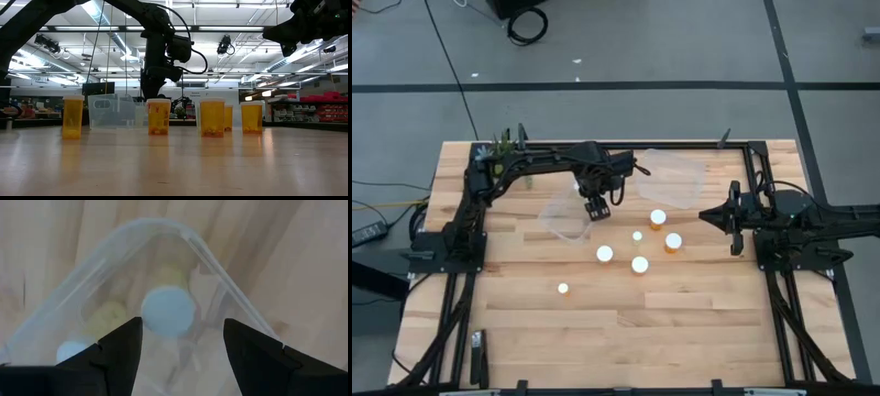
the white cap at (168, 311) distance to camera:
10 centimetres
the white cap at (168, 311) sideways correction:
left 1 centimetre
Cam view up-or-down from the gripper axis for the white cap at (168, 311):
up
